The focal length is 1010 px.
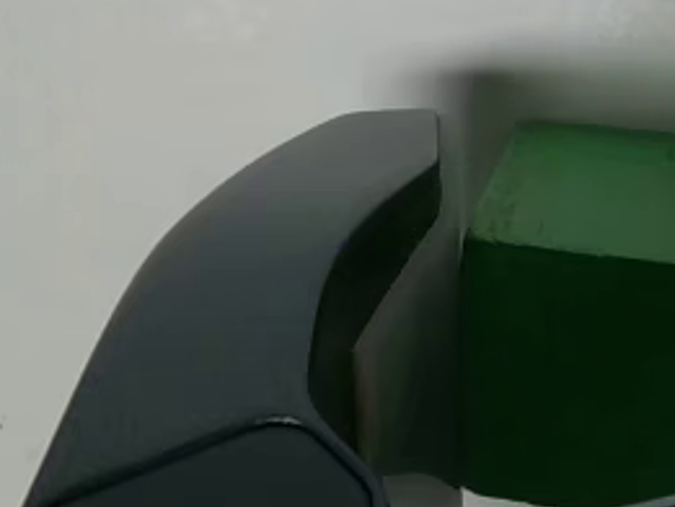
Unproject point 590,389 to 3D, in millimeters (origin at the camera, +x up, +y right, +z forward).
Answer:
(-16, 30, 115)

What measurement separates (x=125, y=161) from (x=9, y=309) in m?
0.047

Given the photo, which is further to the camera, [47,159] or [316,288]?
[47,159]

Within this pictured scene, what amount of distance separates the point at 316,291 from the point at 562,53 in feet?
0.227

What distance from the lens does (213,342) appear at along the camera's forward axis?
0.086 meters

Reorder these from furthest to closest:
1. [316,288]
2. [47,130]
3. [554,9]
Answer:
[47,130], [554,9], [316,288]

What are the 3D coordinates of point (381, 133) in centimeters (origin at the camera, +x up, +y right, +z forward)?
(1.3, 0.5, 11.3)

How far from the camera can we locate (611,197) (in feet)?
0.401

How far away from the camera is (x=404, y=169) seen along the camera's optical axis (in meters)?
0.104

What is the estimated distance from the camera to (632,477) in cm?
11.7

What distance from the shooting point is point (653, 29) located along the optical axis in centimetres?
13.5

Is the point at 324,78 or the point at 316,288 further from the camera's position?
the point at 324,78

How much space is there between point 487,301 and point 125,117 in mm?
81

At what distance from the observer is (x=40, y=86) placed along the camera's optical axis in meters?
0.174

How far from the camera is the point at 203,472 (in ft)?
0.246

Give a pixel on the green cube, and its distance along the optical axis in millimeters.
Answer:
[637, 306], 110 millimeters

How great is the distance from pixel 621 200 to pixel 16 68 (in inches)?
4.15

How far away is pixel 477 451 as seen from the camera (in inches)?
4.84
